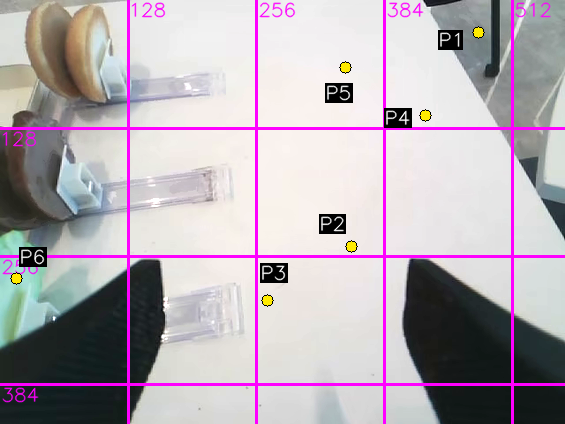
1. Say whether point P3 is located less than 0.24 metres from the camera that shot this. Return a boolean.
False
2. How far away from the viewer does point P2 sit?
Its depth is about 0.336 metres.
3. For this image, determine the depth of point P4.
It's roughly 0.425 metres from the lens.
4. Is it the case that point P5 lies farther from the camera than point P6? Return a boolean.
True
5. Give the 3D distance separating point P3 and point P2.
Roughly 0.079 metres in a straight line.
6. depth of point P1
Somewhere near 1.667 metres.
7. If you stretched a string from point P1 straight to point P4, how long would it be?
roughly 1.489 metres
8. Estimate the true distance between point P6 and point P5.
The distance is about 0.363 metres.
